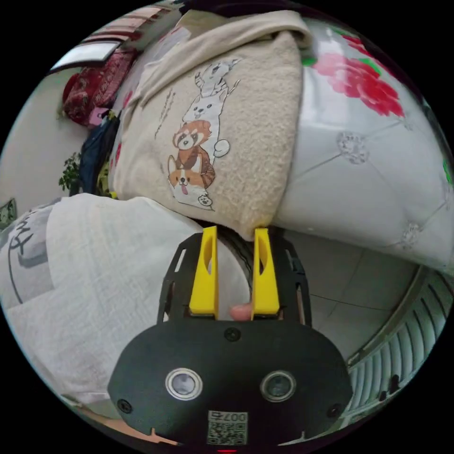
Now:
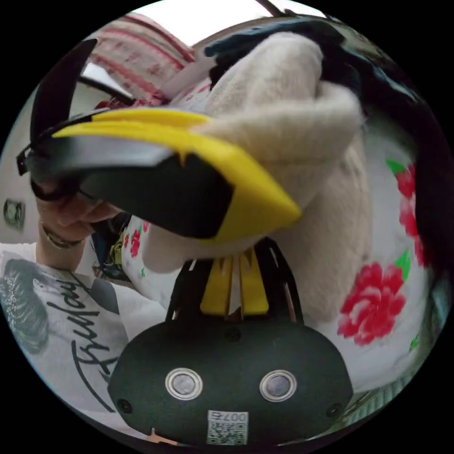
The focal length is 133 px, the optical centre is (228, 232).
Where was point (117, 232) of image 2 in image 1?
[99, 164]
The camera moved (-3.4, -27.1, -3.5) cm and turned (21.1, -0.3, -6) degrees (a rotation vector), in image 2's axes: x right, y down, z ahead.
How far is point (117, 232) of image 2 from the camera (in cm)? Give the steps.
In image 1: (99, 164)
Lens distortion: too large to triangulate
Depth ≈ 65.9 cm
